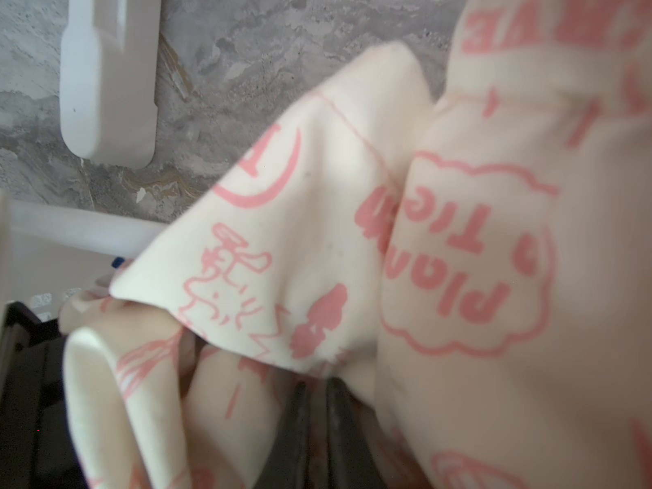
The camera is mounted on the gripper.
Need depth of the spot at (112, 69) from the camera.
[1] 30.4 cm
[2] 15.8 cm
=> 2
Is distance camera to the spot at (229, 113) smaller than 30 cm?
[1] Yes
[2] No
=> 1
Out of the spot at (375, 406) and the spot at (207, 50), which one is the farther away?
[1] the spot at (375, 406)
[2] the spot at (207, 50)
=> 2
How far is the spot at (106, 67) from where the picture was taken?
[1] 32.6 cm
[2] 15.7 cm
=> 2
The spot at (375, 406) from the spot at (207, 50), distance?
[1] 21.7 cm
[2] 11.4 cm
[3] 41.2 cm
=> 1
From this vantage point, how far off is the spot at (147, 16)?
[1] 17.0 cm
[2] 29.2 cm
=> 1
